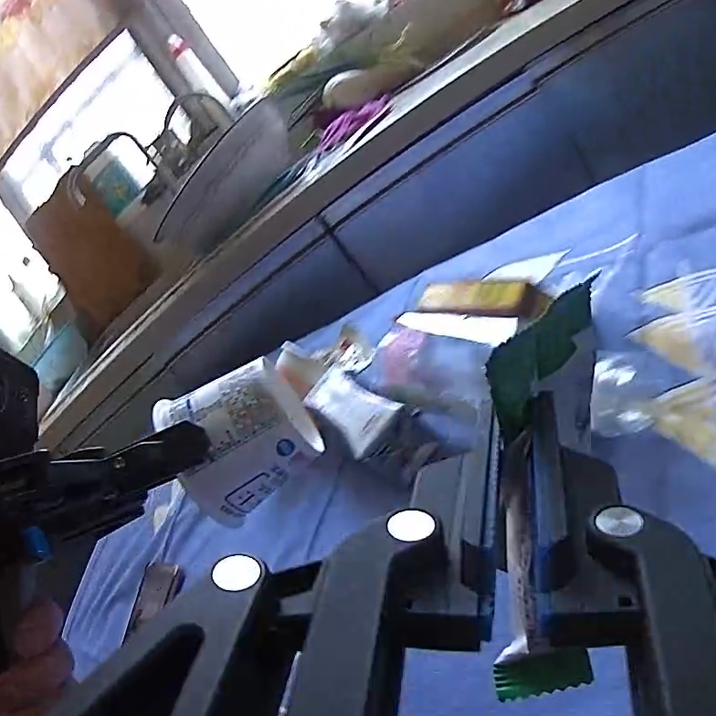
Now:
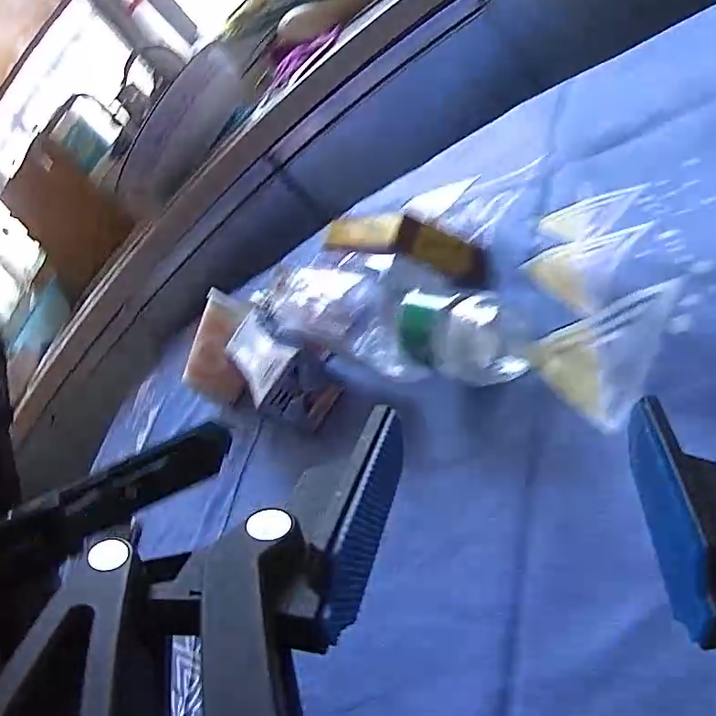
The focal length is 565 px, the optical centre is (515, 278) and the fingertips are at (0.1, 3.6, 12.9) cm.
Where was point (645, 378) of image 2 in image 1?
out of view
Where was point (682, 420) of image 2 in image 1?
out of view
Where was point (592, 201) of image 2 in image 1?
[692, 277]
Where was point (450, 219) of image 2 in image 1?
[551, 288]
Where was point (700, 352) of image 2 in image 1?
out of view
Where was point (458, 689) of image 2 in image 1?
[604, 710]
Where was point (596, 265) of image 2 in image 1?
[708, 332]
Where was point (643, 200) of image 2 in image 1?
out of view
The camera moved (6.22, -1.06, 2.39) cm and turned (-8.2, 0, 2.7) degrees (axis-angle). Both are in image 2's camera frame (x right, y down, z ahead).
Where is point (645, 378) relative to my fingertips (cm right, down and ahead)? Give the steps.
Match in image 1: out of view, so can't triangulate
Estimated depth ≈ 20.5 cm
Right of the camera ≈ 4.9 cm
Down from the camera ≈ 3.8 cm
Offset = (right, down, depth) − fingertips = (4.9, 3.8, 20.5) − (0.1, 3.6, 12.9) = (4.8, 0.2, 7.6) cm
Between the fingers? no
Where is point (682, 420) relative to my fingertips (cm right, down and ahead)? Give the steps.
Match in image 1: out of view, so can't triangulate
Estimated depth ≈ 18.6 cm
Right of the camera ≈ 5.8 cm
Down from the camera ≈ 5.0 cm
Offset = (right, down, depth) − fingertips = (5.8, 5.0, 18.6) − (0.1, 3.6, 12.9) = (5.7, 1.4, 5.7) cm
Between the fingers? no
